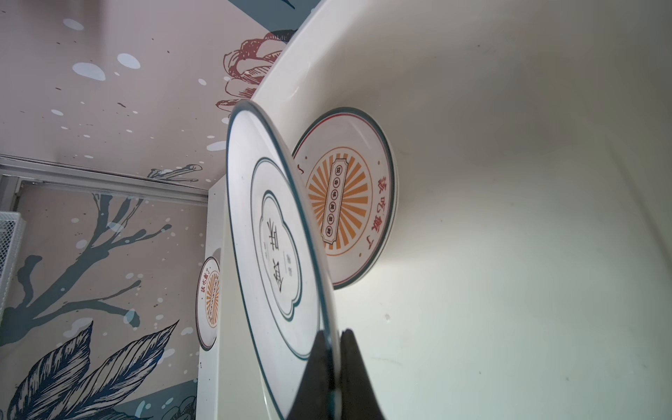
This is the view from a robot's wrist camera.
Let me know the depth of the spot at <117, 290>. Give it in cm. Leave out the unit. 55.1
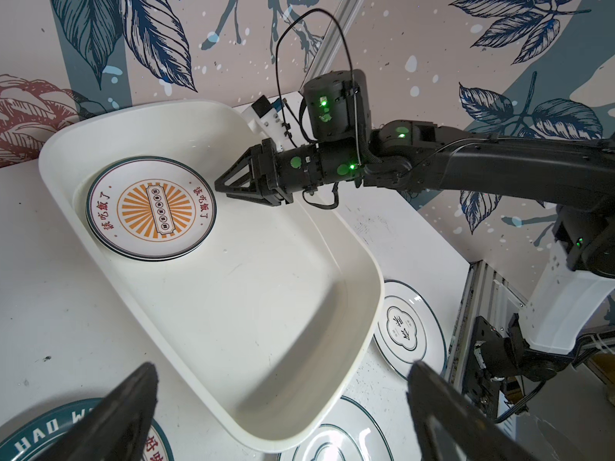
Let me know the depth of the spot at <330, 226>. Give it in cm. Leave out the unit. 48.2
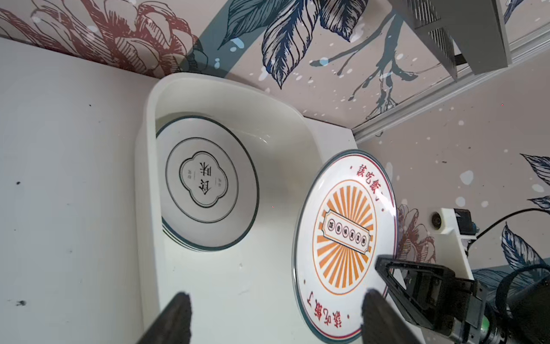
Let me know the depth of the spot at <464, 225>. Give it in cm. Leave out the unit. 37.7
